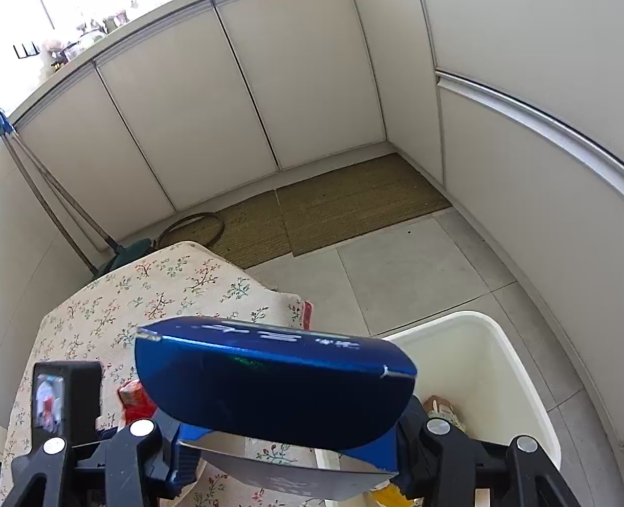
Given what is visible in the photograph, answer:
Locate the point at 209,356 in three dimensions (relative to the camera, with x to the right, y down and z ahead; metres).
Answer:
(-0.020, 0.020, 0.058)

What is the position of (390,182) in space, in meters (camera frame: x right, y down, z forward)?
(0.259, -0.237, 1.005)

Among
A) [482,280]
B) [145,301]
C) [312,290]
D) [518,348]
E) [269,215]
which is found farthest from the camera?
[269,215]

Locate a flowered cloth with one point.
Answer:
[174, 289]

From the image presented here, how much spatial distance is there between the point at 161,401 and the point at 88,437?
0.526ft

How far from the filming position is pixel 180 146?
92.6 centimetres

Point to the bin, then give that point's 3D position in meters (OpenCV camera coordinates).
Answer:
(491, 360), at (0.206, 0.114, 0.300)

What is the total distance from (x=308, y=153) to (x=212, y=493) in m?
1.01

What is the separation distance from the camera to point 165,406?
6.1 centimetres

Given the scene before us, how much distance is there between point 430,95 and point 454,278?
1.431ft

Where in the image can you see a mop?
(47, 179)

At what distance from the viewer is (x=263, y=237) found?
96.1cm

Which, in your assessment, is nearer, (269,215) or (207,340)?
(207,340)

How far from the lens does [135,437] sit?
6.2 centimetres

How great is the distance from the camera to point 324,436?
0.06 meters

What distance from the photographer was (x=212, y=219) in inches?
43.69

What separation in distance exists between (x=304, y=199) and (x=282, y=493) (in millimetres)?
924

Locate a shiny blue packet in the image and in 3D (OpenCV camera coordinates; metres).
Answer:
(276, 386), at (-0.007, 0.026, 0.057)

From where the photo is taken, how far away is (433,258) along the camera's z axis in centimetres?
73.4

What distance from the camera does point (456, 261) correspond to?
2.324 ft

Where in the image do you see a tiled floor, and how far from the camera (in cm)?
(399,268), 74.1 cm

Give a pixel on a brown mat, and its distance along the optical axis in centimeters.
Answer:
(348, 197), 100.1 centimeters

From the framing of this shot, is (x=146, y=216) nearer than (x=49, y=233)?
No
